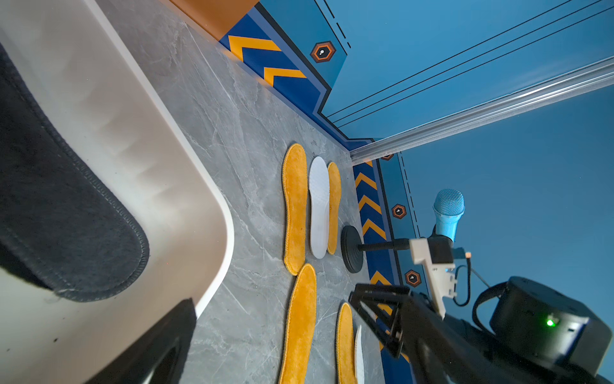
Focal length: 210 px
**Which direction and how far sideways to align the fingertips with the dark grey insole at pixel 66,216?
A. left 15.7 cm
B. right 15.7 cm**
A

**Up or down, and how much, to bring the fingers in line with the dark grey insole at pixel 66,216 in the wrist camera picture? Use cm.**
Up 0.7 cm

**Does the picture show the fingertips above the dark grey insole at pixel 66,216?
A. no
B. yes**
A

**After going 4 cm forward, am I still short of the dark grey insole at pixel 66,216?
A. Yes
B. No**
A

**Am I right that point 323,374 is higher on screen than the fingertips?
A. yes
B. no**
B

